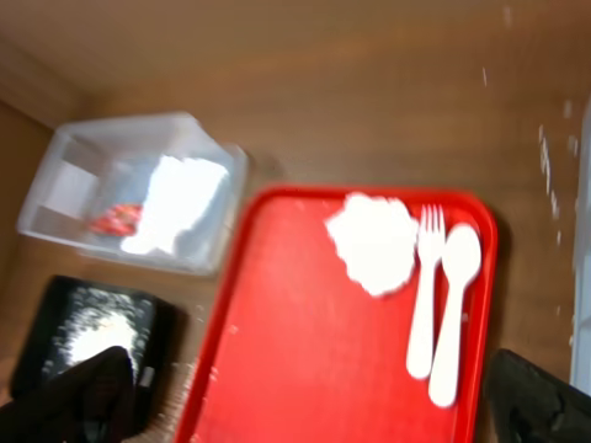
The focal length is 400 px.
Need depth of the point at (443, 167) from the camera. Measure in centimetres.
41.5 centimetres, roughly.
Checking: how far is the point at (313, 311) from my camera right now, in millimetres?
431 millimetres or so.
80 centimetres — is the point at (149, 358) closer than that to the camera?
yes
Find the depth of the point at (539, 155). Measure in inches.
The point at (539, 155) sits about 14.5 inches away.
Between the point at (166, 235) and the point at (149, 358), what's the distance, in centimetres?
Close to 16.7 centimetres.
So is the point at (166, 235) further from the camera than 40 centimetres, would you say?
yes
